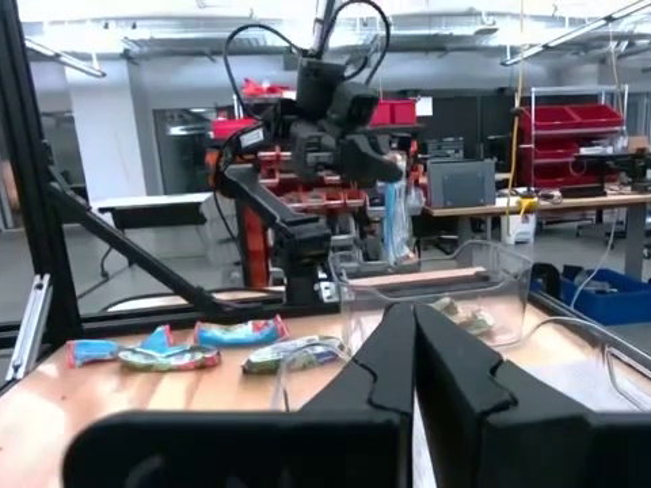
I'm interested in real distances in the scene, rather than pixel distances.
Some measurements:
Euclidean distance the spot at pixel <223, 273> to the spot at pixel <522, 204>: 71 inches
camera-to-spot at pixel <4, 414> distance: 20 inches
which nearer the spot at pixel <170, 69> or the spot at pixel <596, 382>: the spot at pixel <596, 382>
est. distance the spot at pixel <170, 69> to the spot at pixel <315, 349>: 196 inches
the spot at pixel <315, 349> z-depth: 21 inches
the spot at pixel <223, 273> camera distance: 109 inches
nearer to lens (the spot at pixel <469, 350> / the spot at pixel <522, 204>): the spot at pixel <469, 350>
